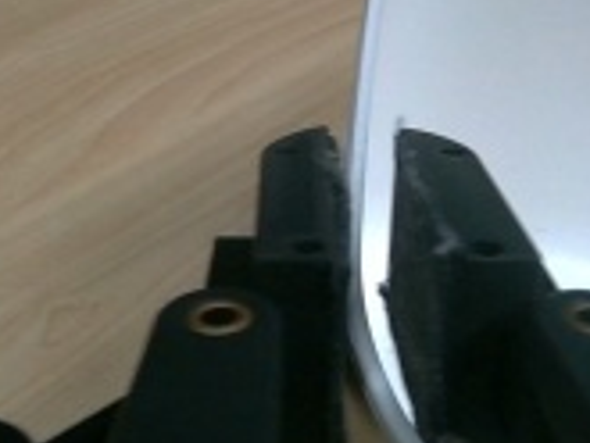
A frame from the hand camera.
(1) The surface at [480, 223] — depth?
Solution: around 8.3 cm
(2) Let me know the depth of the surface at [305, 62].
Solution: around 34.0 cm
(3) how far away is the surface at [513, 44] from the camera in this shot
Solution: around 21.8 cm
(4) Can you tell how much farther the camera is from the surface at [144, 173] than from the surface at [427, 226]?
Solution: around 20.2 cm
